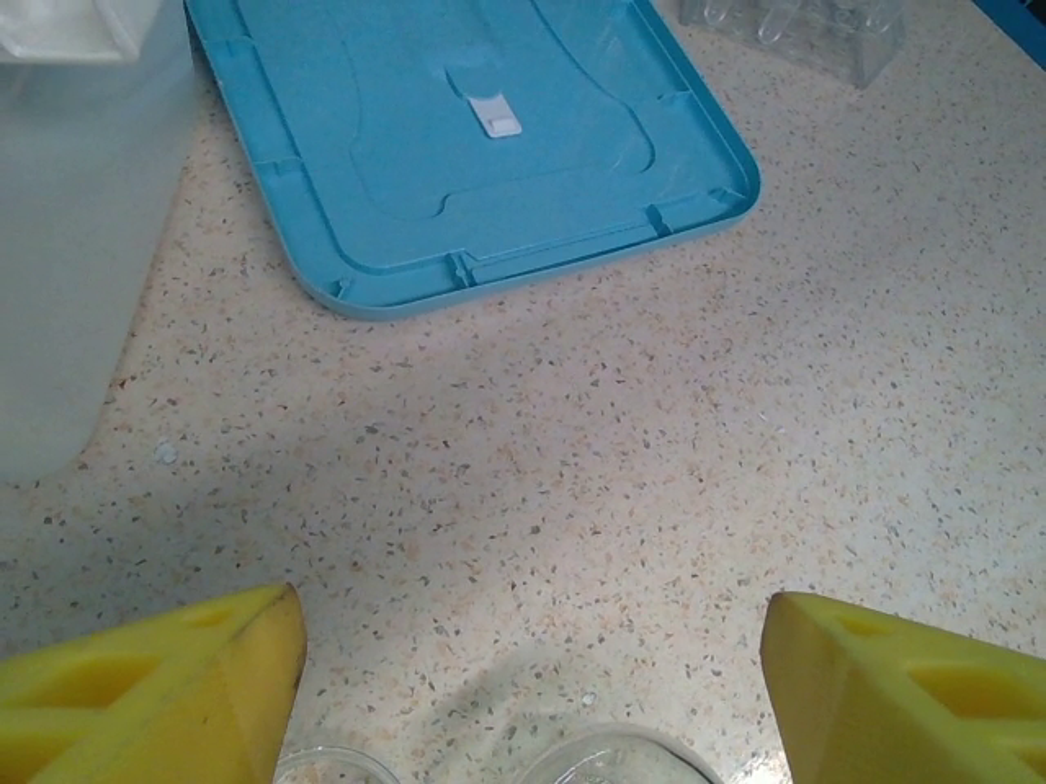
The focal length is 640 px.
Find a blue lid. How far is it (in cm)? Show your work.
Position in the image: (474, 147)
Opposite edges: (249, 160), (755, 160)
Size in pixels = 755 − 249 = 506 px
Physical size ≈ 25.2 cm
Depth = focal length × physical size ÷ size in pixels = 640 × 25.2 ÷ 506 = 31.9 cm
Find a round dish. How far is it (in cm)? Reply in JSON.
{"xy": [613, 755], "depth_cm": 21.9}
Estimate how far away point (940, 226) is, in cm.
37.7
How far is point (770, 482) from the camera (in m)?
0.278
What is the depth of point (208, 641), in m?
0.073
